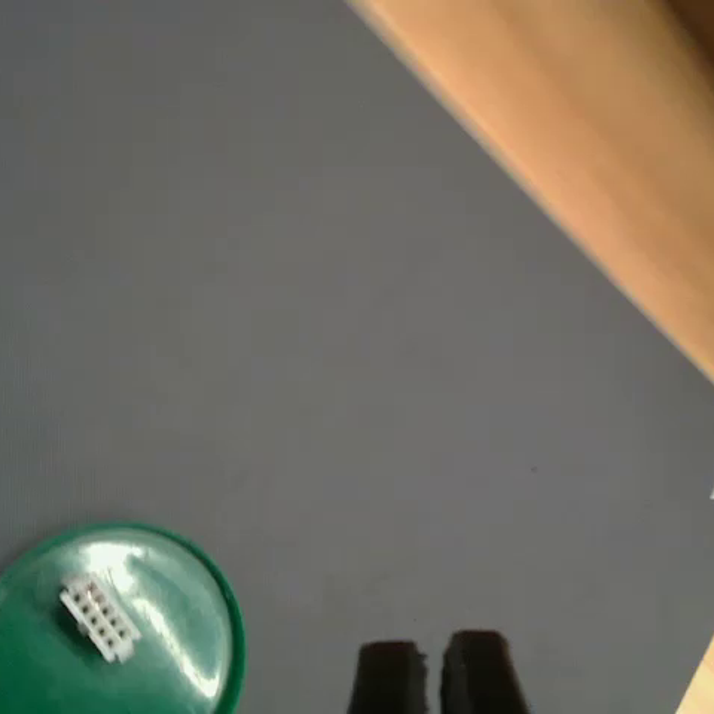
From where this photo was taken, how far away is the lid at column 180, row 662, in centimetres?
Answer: 30.3 cm
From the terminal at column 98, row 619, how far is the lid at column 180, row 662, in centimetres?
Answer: 3.1 cm
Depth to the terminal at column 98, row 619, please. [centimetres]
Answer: 29.5 cm
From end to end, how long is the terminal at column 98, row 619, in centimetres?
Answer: 3.2 cm
